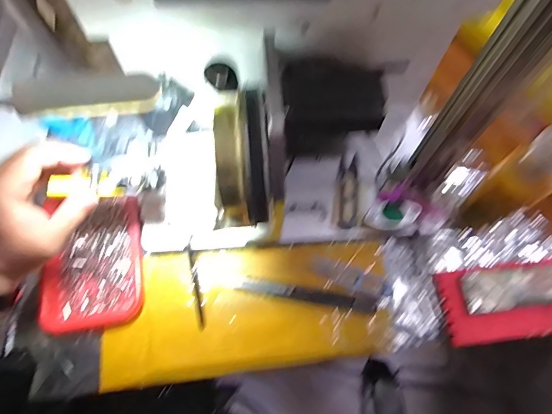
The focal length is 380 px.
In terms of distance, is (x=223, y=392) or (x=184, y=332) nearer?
(x=184, y=332)

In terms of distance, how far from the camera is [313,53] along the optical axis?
395mm

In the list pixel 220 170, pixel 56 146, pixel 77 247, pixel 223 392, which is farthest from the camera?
pixel 223 392

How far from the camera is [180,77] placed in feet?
1.419

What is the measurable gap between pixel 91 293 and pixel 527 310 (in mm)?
484

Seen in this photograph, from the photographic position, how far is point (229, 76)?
30.5 cm

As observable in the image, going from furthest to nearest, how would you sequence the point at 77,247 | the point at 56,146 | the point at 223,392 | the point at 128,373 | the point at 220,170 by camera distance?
the point at 223,392 > the point at 77,247 > the point at 128,373 > the point at 56,146 > the point at 220,170

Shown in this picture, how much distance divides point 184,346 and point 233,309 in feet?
0.209

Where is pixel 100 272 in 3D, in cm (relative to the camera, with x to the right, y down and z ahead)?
(-20.2, 7.5, 44.1)

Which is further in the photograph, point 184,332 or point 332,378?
point 332,378

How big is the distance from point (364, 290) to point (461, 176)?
202mm

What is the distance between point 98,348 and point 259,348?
177 millimetres

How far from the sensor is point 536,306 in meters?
0.425

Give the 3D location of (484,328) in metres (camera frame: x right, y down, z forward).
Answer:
(0.227, 0.132, 0.417)

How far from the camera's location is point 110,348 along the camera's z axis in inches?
16.18

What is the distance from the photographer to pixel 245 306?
1.408 feet

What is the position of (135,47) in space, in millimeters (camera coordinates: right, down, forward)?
(-136, -154, 372)

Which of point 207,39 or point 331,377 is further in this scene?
point 331,377

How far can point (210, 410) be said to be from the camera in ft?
1.720

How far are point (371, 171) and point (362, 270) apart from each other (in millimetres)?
123

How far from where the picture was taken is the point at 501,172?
0.392m

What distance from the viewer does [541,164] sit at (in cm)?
35.4

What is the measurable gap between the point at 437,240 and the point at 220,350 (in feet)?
0.932
